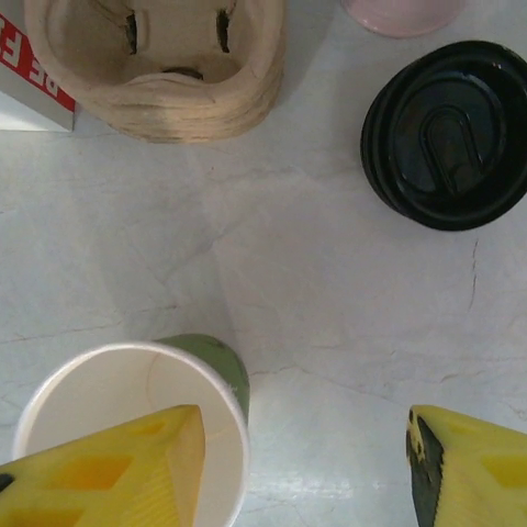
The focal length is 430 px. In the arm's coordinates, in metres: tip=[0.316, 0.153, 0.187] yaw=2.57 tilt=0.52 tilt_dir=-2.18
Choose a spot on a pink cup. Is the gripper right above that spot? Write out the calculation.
Pink cup: at (402, 19)
Where the gripper would land: (298, 339)
Gap right in the picture ~ 0.068 m
Gap up in the picture ~ 0.196 m
Picture right, in the arm's axes = (cos(yaw), sin(yaw)) = (cos(2.57), sin(2.57)) = (-0.841, 0.541)
Picture up, in the arm's axes = (-sin(yaw), cos(yaw)) = (-0.541, -0.841)
Move = gap right * picture right + gap up * picture up = 0.068 * (-0.841, 0.541) + 0.196 * (-0.541, -0.841) = (-0.163, -0.128) m
New position = tip + move = (0.316, 0.153) + (-0.163, -0.128) = (0.153, 0.025) m
Length of the move = sqrt((-0.163)**2 + (-0.128)**2) = 0.207 m
Lined up (within 0.02 m)? 0.207 >= 0.02, so no
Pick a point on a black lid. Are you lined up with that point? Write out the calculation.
Black lid: at (455, 134)
Where the gripper would land: (298, 339)
Gap right in the picture ~ 0.084 m
Gap up in the picture ~ 0.110 m
Picture right, in the arm's axes = (cos(yaw), sin(yaw)) = (cos(2.57), sin(2.57)) = (-0.841, 0.541)
Picture up, in the arm's axes = (-sin(yaw), cos(yaw)) = (-0.541, -0.841)
Move = gap right * picture right + gap up * picture up = 0.084 * (-0.841, 0.541) + 0.110 * (-0.541, -0.841) = (-0.130, -0.047) m
New position = tip + move = (0.316, 0.153) + (-0.130, -0.047) = (0.186, 0.106) m
Length of the move = sqrt((-0.130)**2 + (-0.047)**2) = 0.138 m
Lined up (within 0.02 m)? 0.138 >= 0.02, so no
